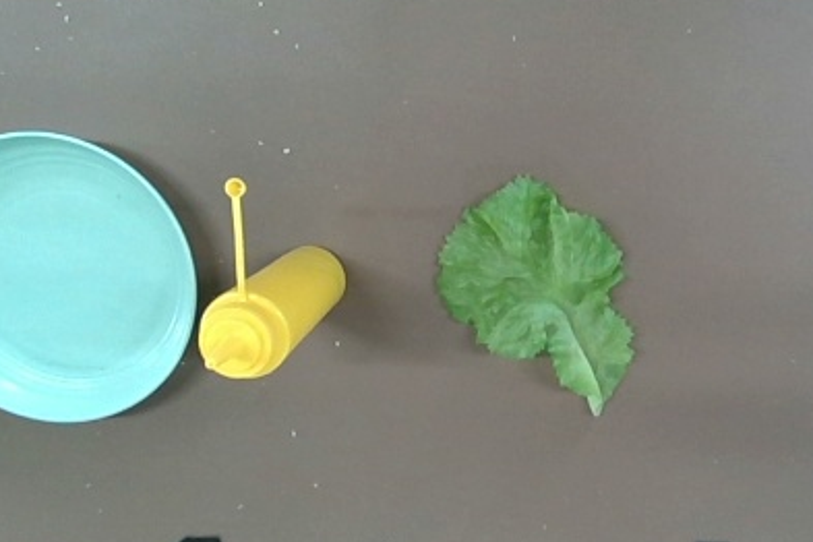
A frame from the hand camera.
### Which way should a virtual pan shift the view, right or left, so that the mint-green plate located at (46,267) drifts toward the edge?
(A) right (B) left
(A)

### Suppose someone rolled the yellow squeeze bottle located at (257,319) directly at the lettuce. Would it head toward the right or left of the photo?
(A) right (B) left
(A)

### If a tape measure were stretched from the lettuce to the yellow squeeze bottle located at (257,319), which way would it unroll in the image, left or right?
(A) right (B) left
(B)

